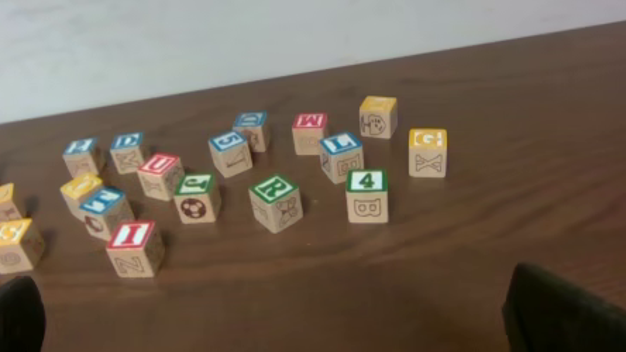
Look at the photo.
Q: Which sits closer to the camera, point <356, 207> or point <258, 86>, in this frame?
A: point <356, 207>
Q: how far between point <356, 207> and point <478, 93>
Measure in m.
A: about 0.242 m
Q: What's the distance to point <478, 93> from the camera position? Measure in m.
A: about 0.511 m
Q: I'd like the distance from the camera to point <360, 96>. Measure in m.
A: about 0.537 m
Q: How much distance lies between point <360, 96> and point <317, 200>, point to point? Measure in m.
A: about 0.193 m
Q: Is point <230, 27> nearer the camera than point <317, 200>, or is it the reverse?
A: point <317, 200>
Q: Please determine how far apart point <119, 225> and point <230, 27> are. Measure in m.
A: about 0.324 m
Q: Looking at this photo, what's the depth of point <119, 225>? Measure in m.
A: about 0.339 m
